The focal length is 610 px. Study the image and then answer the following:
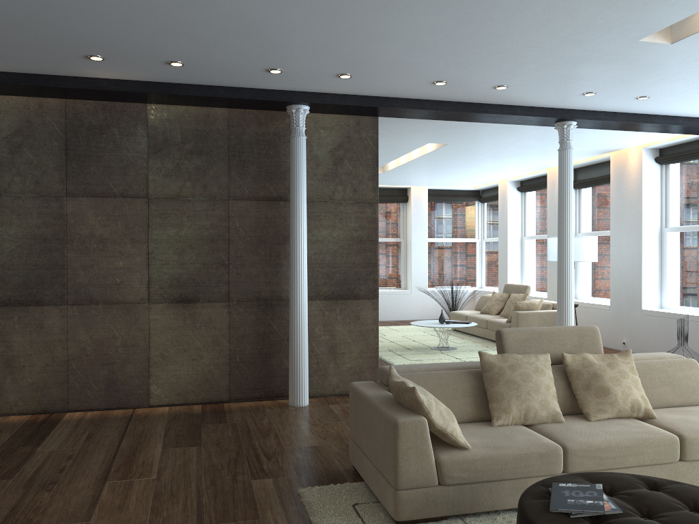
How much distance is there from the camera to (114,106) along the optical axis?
5.68 m

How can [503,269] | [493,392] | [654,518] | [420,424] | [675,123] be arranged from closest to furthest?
1. [654,518]
2. [420,424]
3. [493,392]
4. [675,123]
5. [503,269]

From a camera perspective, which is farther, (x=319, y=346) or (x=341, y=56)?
(x=319, y=346)

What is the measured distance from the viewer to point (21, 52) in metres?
4.59

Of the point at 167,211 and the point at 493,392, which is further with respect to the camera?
the point at 167,211

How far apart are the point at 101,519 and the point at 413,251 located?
10.8 m

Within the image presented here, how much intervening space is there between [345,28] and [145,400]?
12.7ft

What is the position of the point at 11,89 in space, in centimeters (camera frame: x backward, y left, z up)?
(-524, 293, 149)

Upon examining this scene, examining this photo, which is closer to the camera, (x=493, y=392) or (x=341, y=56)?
(x=493, y=392)

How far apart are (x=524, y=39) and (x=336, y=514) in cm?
341

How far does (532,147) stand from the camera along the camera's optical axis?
341 inches

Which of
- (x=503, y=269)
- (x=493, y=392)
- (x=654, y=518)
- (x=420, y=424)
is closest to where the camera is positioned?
(x=654, y=518)

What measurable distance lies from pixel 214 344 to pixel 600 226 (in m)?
7.14

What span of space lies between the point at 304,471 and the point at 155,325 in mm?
2461

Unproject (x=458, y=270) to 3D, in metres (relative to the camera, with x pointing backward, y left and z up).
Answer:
(-14.24, -2.56, -0.20)

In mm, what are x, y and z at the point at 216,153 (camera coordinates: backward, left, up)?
(-5918, 1305, 1058)

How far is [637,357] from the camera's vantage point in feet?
14.6

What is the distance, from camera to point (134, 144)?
573 centimetres

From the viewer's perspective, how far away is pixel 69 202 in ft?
18.4

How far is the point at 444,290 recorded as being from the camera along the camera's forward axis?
12.6m

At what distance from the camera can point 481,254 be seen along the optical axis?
1436 centimetres

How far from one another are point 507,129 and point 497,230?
254 inches

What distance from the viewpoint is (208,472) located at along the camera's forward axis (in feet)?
13.3
